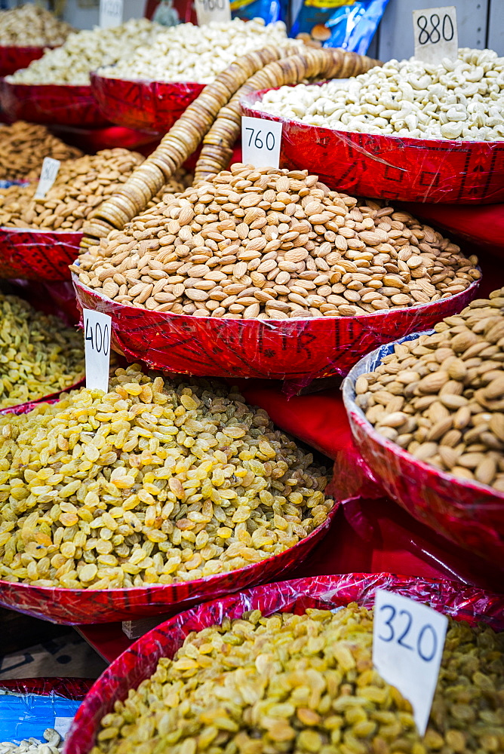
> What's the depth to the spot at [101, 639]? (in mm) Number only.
864
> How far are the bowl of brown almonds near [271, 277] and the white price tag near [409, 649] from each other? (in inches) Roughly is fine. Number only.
13
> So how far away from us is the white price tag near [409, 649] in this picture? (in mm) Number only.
663
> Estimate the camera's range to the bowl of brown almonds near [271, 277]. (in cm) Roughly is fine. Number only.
84
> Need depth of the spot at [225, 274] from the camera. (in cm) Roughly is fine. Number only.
86
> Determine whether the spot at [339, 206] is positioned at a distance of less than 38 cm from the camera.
no
